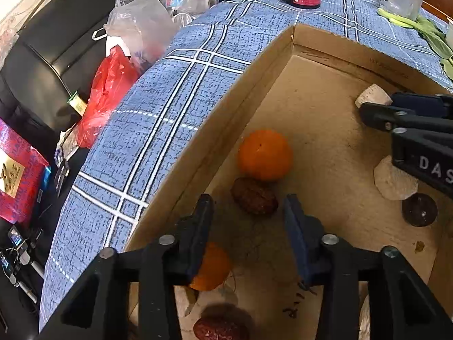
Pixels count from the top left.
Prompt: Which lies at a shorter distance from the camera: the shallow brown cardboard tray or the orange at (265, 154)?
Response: the orange

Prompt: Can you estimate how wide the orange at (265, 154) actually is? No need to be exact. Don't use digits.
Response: thirty-four millimetres

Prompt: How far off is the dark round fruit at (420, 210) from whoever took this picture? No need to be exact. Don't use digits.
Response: one hundred two millimetres

